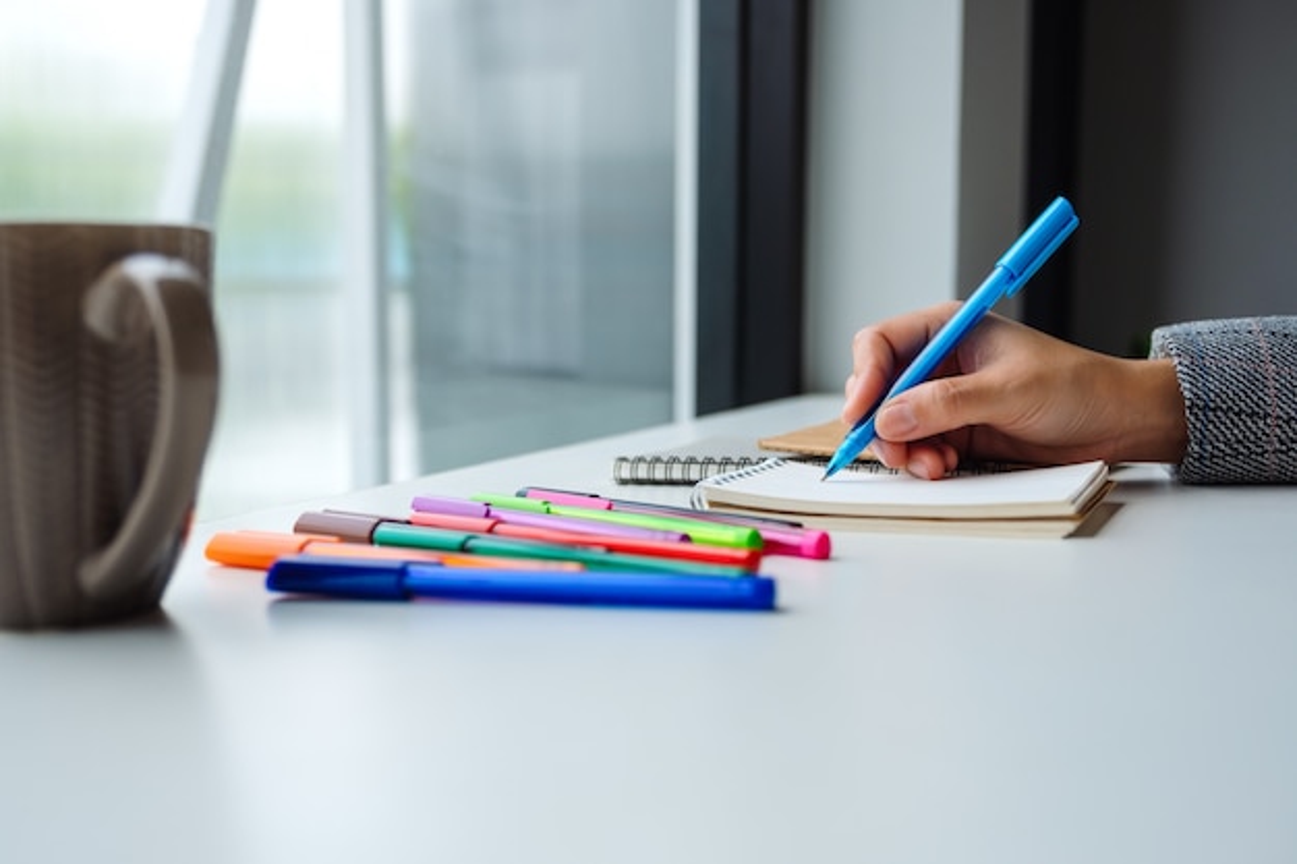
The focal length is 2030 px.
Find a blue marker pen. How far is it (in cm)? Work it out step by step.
Location: (510, 585)
Opposite edges: (266, 577), (771, 593)
Size in pixels = sqrt((771 - 266)^2 + (593 - 577)^2) = 505 px
Real size: about 14.6 cm
Depth = focal length * real size / size in pixels = 2030 * 14.6 / 505 = 58.7 cm
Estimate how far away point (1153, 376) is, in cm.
79.8
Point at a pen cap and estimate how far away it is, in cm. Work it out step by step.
Location: (338, 577)
Opposite edges: (266, 574), (402, 581)
Size in pixels = sqrt((402 - 266)^2 + (581 - 574)^2) = 136 px
Real size: about 4.0 cm
Depth = focal length * real size / size in pixels = 2030 * 4.0 / 136 = 59.7 cm
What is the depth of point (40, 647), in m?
0.544
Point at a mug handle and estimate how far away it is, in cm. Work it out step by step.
Location: (173, 423)
Opposite edges: (139, 589), (168, 257)
Size in pixels = sqrt((168 - 139)^2 + (589 - 257)^2) = 333 px
Real size: about 8.5 cm
Depth = focal length * real size / size in pixels = 2030 * 8.5 / 333 = 51.8 cm
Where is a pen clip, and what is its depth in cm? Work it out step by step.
Location: (1039, 243)
Opposite edges: (1005, 295), (1070, 204)
Size in pixels = sqrt((1070 - 1005)^2 + (295 - 204)^2) = 112 px
Real size: about 4.0 cm
Depth = focal length * real size / size in pixels = 2030 * 4.0 / 112 = 72.5 cm
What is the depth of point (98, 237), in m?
0.526
